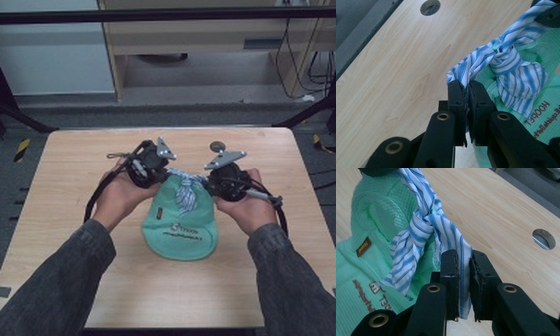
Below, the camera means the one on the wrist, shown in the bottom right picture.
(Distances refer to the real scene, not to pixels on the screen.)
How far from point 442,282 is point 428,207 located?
0.173 ft

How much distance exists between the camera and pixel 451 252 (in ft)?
0.294

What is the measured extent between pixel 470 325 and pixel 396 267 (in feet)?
0.497

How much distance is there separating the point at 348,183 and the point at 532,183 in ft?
4.663

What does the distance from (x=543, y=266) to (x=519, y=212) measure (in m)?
0.122

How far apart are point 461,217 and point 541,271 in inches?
6.69

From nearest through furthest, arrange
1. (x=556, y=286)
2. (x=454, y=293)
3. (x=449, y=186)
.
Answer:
(x=454, y=293)
(x=556, y=286)
(x=449, y=186)

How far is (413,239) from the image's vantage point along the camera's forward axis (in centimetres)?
10.0

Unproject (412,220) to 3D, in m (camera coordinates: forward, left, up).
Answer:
(0.099, 0.022, 0.020)

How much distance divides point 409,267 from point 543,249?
0.932 ft

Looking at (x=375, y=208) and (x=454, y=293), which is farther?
(x=375, y=208)

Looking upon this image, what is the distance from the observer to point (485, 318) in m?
0.075

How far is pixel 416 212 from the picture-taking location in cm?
10.1

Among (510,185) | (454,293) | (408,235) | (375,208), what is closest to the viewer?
(454,293)

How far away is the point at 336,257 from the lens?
0.224m

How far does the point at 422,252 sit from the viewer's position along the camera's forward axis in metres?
0.106

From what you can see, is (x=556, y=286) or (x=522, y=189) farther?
(x=522, y=189)

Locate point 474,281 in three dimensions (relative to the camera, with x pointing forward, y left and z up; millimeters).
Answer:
(81, -13, -15)

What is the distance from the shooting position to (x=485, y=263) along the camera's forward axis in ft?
0.273

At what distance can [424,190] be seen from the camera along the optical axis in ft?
0.370

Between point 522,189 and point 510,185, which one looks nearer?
point 510,185

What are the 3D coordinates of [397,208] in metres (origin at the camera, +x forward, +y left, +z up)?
(0.126, 0.040, 0.034)

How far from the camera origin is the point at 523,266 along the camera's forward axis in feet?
0.900
